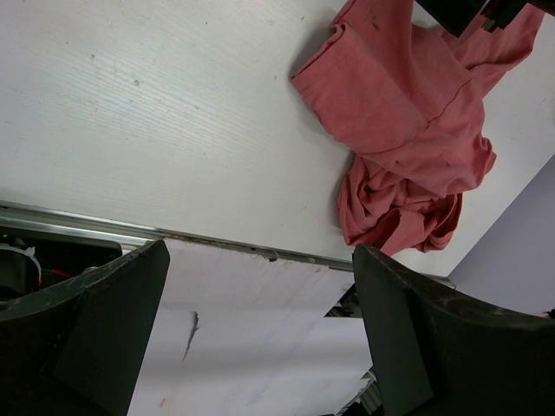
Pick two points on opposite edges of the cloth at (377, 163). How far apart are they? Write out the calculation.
Real size ≈ 27.1 cm
Edge pixels: (351, 244), (423, 28)
Size in pixels = √((423 − 351)² + (244 − 28)²) = 228 px
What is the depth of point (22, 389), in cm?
6.7
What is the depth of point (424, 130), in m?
0.369
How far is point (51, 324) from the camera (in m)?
0.073
